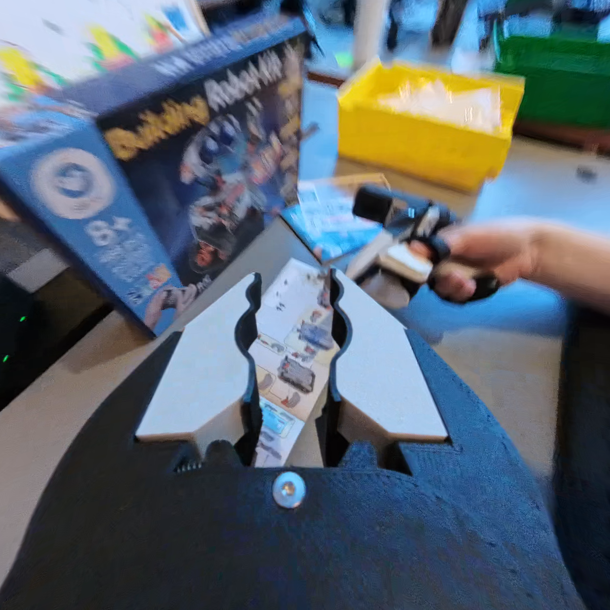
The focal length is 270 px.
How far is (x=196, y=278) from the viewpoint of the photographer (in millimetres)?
335

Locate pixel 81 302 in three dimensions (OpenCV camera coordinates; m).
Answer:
(-0.294, -0.004, 0.351)

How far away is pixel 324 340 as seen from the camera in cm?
32.7

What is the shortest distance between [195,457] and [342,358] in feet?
0.15

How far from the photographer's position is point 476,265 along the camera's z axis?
27.9 centimetres

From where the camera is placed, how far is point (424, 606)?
1.56 inches

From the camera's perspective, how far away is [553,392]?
0.30 metres

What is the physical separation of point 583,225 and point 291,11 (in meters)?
3.28

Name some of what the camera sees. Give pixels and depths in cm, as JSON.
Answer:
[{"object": "yellow bin", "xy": [423, 131], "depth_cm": 44.5}, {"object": "open instruction booklet", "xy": [288, 354], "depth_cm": 31.3}, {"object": "green bin", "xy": [564, 78], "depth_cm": 51.7}, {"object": "blue toy kit box", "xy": [182, 184], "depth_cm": 24.7}, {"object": "grey table", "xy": [76, 414], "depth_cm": 28.0}]

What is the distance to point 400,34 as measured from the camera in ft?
3.05

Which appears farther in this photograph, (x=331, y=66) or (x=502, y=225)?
(x=331, y=66)

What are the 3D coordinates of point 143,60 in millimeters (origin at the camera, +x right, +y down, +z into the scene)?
(-130, -196, 212)

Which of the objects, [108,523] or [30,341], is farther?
[30,341]

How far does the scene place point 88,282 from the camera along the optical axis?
22.0 centimetres

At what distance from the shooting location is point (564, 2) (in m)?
0.70

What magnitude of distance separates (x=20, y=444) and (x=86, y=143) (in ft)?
0.96

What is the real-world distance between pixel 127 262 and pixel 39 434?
201mm

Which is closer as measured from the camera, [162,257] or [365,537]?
[365,537]
